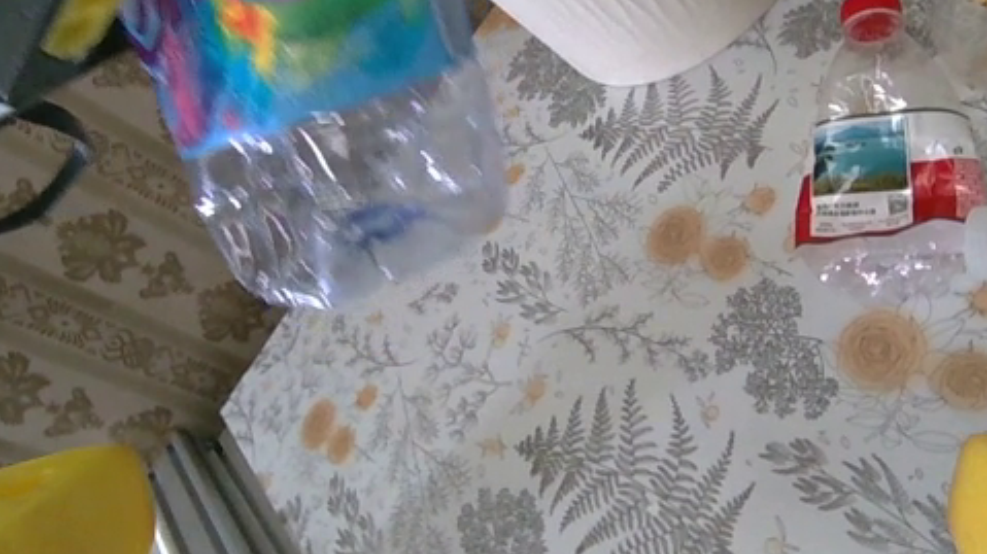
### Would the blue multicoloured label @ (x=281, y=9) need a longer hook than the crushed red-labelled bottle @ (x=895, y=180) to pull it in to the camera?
no

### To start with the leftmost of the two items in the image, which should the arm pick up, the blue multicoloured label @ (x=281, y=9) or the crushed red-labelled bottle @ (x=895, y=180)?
the blue multicoloured label

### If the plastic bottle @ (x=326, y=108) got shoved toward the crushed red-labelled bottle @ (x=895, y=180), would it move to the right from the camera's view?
yes

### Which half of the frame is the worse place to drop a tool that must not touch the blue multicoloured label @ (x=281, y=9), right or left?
left

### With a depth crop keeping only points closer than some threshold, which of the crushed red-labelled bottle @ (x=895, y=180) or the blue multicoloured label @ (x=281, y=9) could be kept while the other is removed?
the blue multicoloured label

